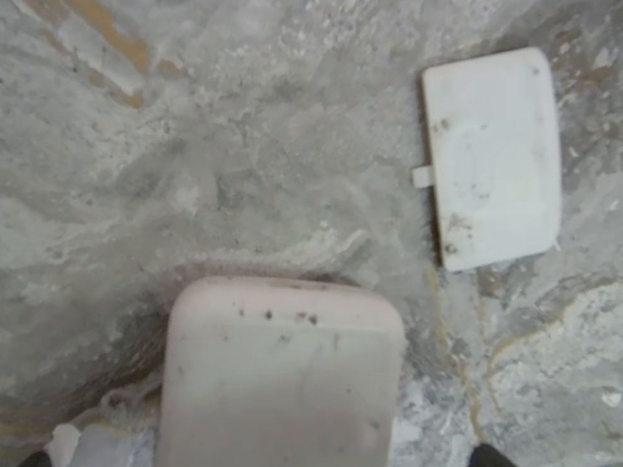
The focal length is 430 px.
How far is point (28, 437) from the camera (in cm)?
10.0
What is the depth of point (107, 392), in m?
0.10
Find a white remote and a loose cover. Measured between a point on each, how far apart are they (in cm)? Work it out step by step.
White remote: pixel (277, 396), depth ≈ 9.1 cm
Loose cover: pixel (489, 157), depth ≈ 10.6 cm
Difference across the image ≈ 7.3 cm
Depth difference = 10.6 - 9.1 = 1.5 cm
Total distance = √(difference across the image² + depth difference²) = √(7.3² + 1.5²) = 7.5 cm
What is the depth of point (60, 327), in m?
0.10
